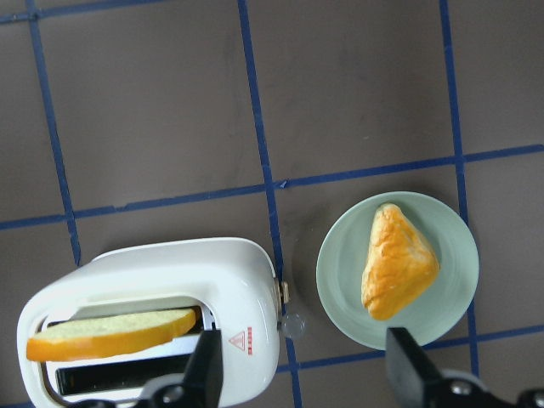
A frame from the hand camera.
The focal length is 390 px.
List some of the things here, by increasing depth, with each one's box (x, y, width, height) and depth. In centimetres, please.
- bread slice: [26, 309, 170, 53]; 26.3 cm
- white toaster: [17, 238, 264, 170]; 33.6 cm
- bread slice: [361, 203, 78, 117]; 45.1 cm
- pale green plate: [316, 191, 163, 158]; 49.1 cm

